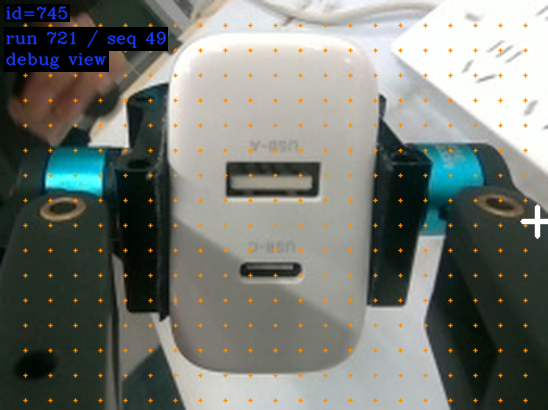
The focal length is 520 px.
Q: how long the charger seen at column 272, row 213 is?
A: It comes to about 5.9 cm.
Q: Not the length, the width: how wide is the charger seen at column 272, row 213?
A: Probably around 3.3 cm.
